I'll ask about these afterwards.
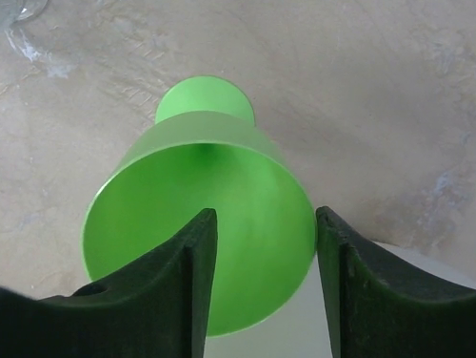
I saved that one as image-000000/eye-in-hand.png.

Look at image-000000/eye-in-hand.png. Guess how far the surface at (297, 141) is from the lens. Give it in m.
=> 0.298
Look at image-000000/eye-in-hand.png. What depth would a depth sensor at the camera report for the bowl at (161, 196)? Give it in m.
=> 0.200
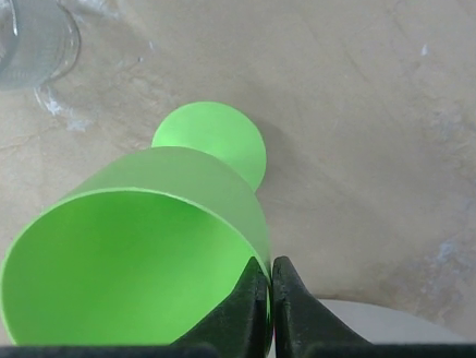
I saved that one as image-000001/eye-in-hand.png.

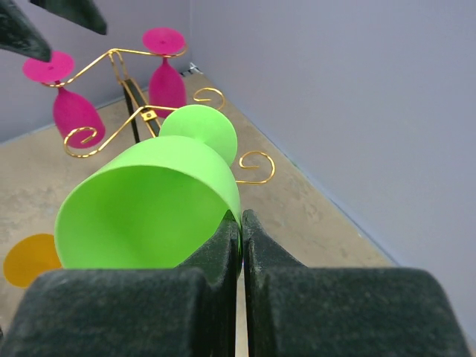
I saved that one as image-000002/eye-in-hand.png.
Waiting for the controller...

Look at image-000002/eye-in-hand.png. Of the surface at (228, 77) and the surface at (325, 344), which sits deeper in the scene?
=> surface at (228, 77)
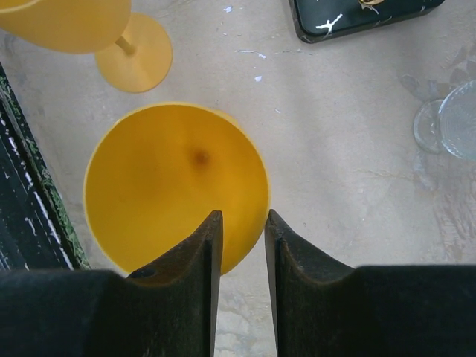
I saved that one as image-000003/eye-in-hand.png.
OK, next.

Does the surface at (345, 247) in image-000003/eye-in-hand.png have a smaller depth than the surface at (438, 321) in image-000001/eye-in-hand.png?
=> yep
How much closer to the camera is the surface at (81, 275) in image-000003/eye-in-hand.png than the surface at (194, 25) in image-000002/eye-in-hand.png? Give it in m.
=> 0.837
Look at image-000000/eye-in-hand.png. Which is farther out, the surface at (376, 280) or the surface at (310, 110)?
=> surface at (310, 110)
